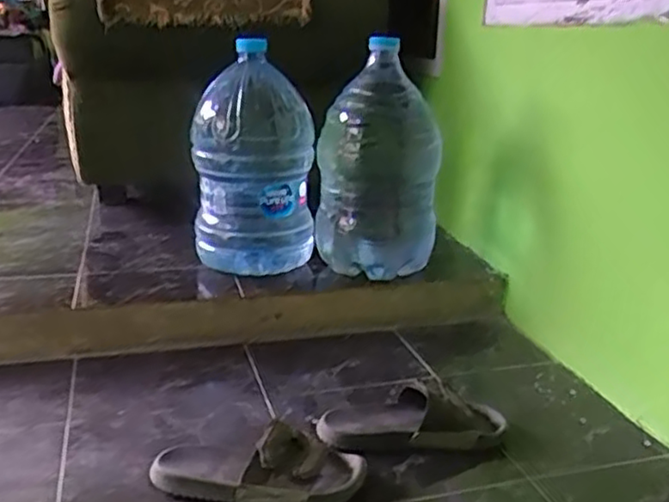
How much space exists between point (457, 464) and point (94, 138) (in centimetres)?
101.3

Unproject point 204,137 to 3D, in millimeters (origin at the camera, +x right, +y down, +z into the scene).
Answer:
(-232, -203, 1230)

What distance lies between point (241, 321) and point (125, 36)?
24.75 inches

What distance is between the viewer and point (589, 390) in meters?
1.097

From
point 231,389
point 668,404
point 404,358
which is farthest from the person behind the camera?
point 404,358

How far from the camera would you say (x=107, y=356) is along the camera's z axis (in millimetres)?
1124

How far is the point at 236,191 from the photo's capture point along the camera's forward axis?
4.076 ft

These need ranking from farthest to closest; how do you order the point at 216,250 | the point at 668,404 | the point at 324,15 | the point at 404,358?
the point at 324,15, the point at 216,250, the point at 404,358, the point at 668,404

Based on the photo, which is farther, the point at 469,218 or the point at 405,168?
the point at 469,218

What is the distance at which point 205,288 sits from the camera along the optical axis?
1315 millimetres

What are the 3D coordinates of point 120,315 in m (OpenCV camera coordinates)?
(-0.364, 0.109, 1.176)

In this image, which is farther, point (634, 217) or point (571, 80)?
point (571, 80)

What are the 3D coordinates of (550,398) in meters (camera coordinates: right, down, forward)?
(0.335, 0.228, 1.068)

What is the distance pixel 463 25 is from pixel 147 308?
81.6cm

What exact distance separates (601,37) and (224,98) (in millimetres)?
626

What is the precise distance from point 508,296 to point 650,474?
1.452 ft

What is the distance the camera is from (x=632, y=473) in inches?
36.67

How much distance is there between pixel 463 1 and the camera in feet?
4.522

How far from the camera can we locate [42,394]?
3.342 feet

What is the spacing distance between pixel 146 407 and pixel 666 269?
2.492ft

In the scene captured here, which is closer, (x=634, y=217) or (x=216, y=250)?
(x=634, y=217)

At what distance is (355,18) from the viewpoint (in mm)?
1478

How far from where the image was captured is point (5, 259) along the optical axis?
4.332 ft
